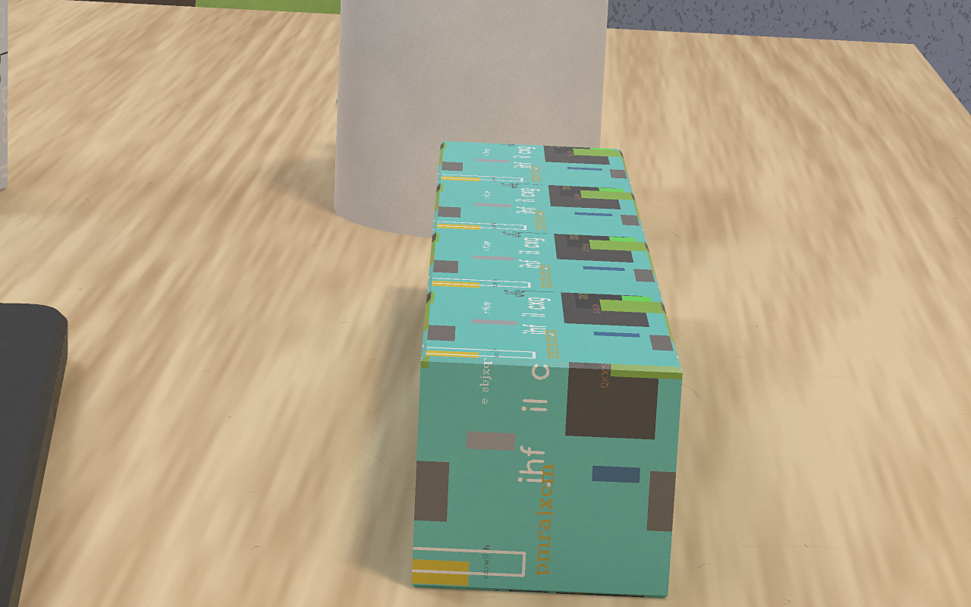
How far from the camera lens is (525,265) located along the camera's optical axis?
514 mm

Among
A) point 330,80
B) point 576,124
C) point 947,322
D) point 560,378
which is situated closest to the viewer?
point 560,378

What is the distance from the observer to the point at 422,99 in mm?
719

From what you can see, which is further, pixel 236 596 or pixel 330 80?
pixel 330 80

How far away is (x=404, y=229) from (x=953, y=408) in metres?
0.197

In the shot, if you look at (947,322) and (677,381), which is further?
(947,322)

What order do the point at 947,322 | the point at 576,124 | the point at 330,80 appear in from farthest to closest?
the point at 330,80, the point at 576,124, the point at 947,322

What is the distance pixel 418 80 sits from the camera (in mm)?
718

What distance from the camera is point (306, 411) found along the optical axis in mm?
556

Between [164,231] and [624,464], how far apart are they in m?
0.296

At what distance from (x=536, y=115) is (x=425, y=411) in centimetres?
28.5

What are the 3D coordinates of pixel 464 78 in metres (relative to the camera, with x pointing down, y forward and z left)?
(-0.060, 0.715, 0.006)

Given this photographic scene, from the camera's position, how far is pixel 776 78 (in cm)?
103.8

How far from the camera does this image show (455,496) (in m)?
0.450

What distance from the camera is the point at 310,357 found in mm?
598

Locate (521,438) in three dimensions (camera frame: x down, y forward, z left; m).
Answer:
(0.023, 0.447, -0.006)

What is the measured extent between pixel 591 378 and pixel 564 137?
11.44 inches

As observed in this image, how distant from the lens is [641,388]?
1.461 ft

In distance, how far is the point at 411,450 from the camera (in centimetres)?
53.2

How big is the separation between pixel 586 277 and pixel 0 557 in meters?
0.135

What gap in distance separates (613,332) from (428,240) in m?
0.261

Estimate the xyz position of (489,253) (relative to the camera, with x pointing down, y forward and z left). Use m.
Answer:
(-0.010, 0.523, -0.001)

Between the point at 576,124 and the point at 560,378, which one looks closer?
the point at 560,378
